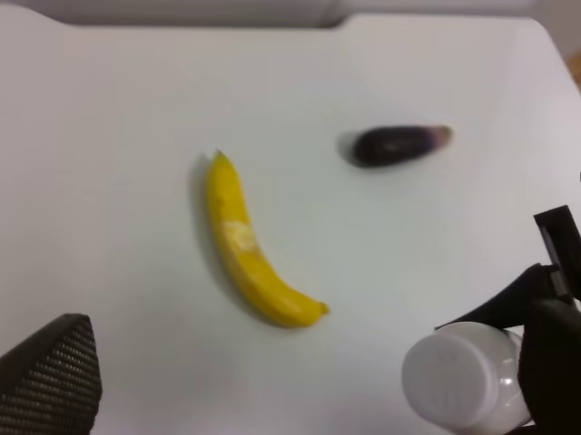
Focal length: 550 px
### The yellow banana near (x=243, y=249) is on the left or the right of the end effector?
left

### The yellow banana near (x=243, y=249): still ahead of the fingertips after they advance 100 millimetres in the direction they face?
yes

